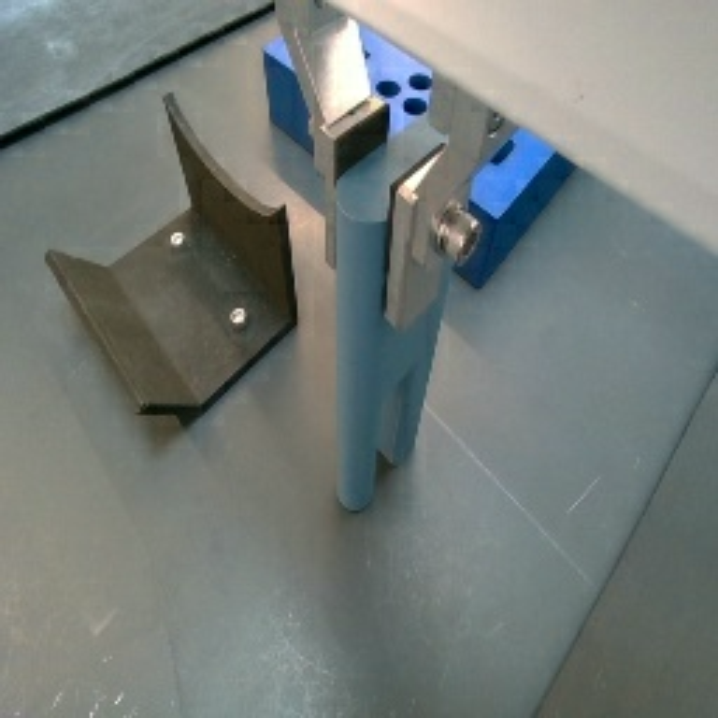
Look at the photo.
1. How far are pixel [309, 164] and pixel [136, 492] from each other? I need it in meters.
about 0.238 m
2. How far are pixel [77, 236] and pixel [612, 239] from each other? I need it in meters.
about 0.410 m
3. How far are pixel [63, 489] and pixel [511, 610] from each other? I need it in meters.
about 0.246 m
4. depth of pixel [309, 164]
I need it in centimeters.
about 37.2 cm
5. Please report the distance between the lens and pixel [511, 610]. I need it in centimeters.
about 21.7 cm
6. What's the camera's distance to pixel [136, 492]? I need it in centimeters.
about 24.3 cm
